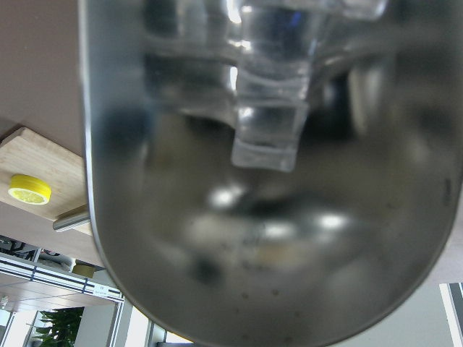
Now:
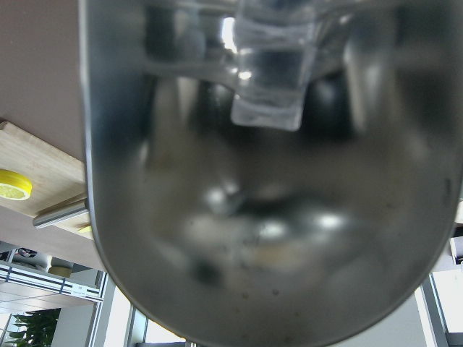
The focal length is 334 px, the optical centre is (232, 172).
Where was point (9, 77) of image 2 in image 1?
[24, 83]
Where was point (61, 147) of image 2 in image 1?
[79, 152]
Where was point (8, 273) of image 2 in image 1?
[32, 272]
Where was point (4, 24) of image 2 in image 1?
[18, 29]
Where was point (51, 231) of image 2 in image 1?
[72, 234]
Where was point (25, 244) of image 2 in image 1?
[47, 246]
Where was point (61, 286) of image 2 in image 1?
[83, 286]
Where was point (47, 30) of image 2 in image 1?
[60, 34]
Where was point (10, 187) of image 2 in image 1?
[29, 192]
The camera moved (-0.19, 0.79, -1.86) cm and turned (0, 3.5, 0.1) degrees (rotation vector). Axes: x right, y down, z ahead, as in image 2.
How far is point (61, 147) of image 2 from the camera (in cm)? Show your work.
Same point in image 1: (79, 152)
Lens distortion: small
With the camera's turn undone = (79, 152) rotated by (0, -3.5, -0.1) degrees = (54, 152)
Disparity in x = 54 - 61 = -7 px, too small to triangulate
Depth by eye ≈ 48.1 cm
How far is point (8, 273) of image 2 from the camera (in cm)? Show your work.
Same point in image 1: (32, 272)
Lens distortion: small
With the camera's turn undone = (32, 272) rotated by (0, -3.5, -0.1) degrees = (3, 276)
Disparity in x = 3 - 8 = -5 px, too small to triangulate
Depth by eye ≈ 138.1 cm
